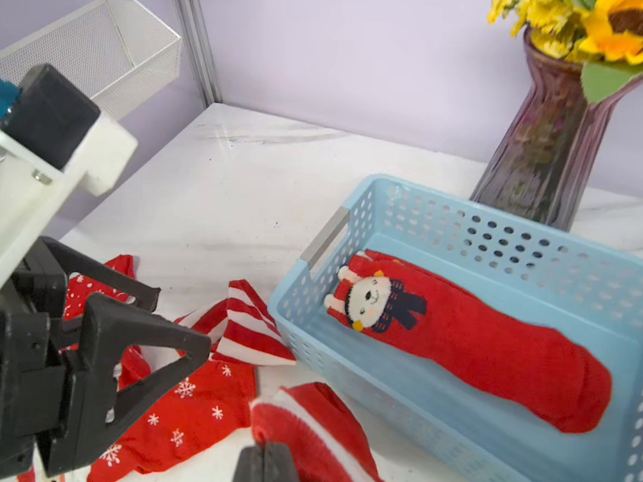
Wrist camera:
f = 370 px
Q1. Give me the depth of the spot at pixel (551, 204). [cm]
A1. 40.6 centimeters

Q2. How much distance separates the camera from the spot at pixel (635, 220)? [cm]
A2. 50.4 centimeters

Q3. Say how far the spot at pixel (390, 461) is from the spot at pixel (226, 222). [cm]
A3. 34.6 centimeters

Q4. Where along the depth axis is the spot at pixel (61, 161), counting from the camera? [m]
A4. 0.146 meters

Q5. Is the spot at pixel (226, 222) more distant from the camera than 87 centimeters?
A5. no

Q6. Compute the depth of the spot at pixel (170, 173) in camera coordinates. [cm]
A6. 61.2 centimeters

